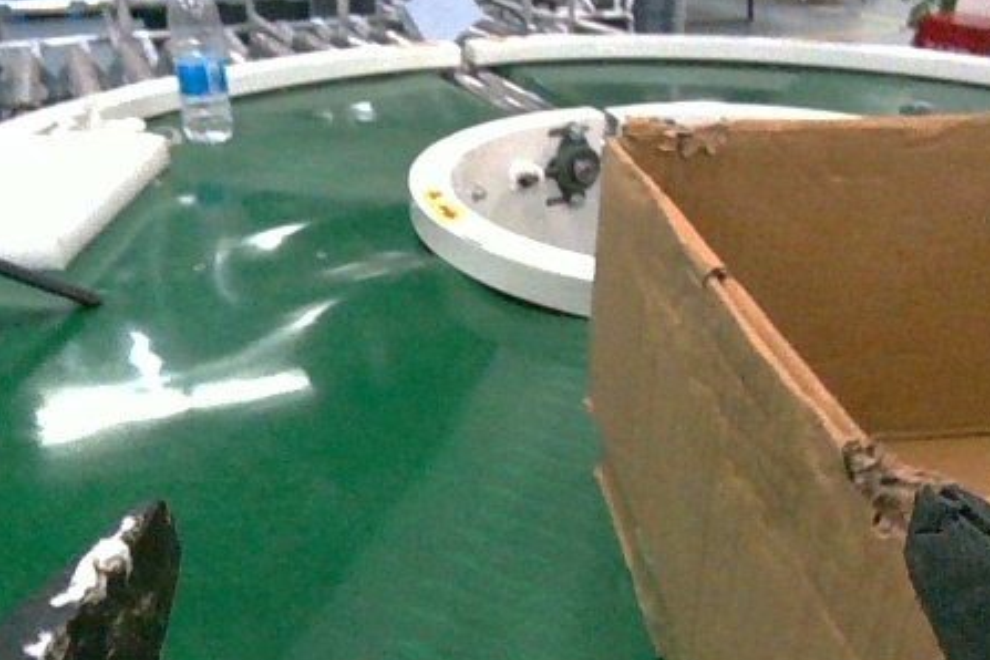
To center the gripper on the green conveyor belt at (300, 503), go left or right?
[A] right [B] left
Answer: B
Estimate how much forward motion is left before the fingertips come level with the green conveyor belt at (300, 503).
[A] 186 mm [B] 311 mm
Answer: B
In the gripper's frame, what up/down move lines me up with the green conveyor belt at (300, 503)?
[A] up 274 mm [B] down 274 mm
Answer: B
